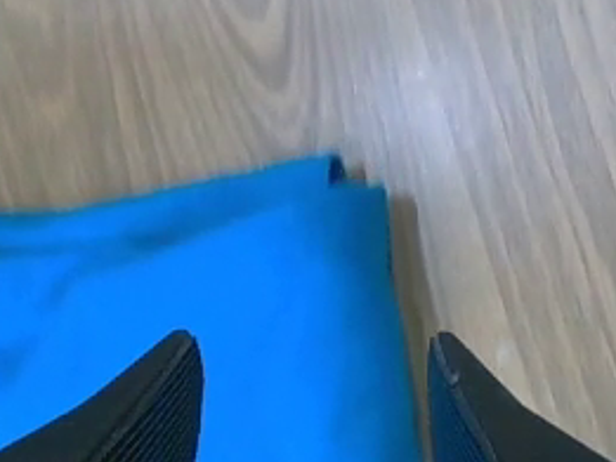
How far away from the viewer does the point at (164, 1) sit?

27.2 cm

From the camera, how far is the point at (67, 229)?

26.6 cm

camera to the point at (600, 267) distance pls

23.0 cm

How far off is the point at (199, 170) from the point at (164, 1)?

5.1 cm

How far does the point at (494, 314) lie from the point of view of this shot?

23.9 cm

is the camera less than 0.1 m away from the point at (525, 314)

no

